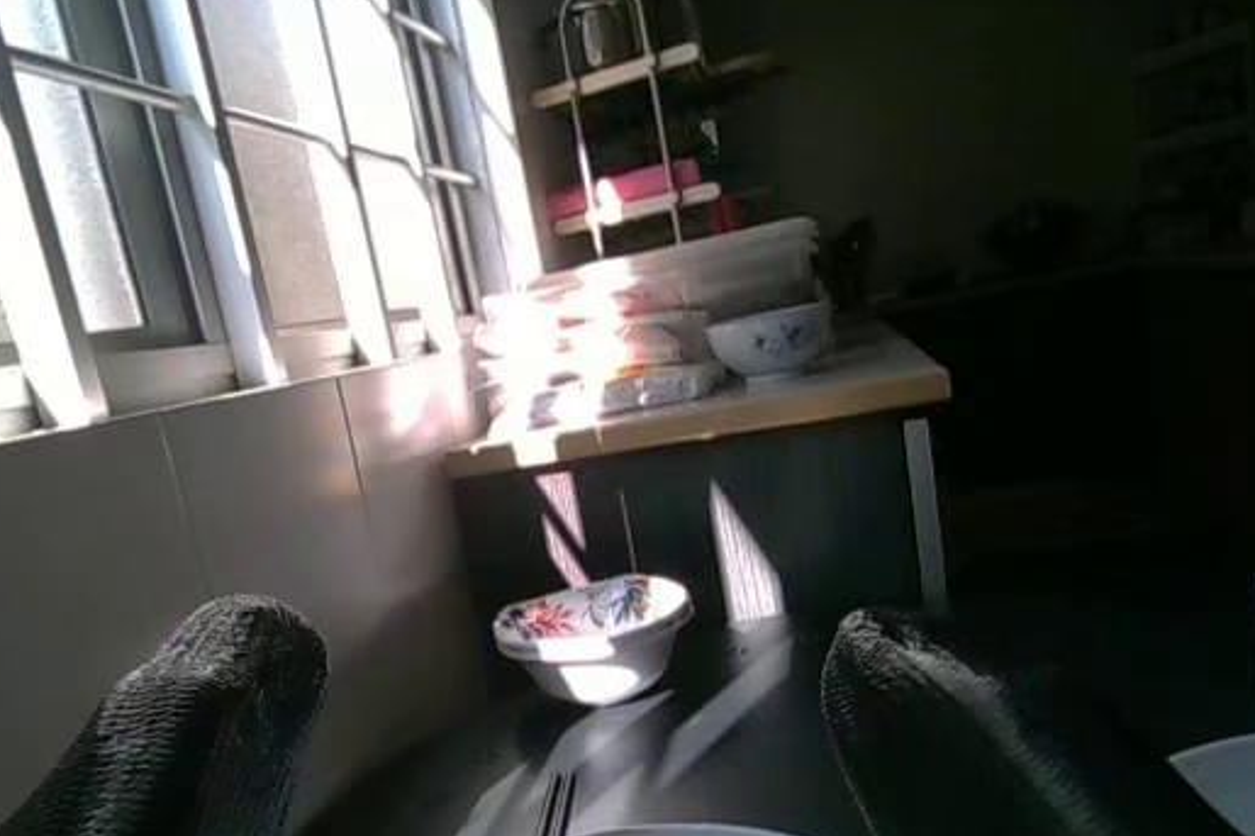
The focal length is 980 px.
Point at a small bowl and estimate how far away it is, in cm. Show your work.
Pixel: (595, 642)
Opposite edges: (521, 664), (689, 620)
Size in pixels = sqrt((689 - 521)**2 + (664 - 620)**2) = 174 px
True size ~ 11.4 cm
Depth = focal length * true size / size in pixels = 980 * 11.4 / 174 = 64.2 cm
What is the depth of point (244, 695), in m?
0.08
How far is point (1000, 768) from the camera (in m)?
0.07
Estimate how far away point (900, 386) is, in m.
0.75
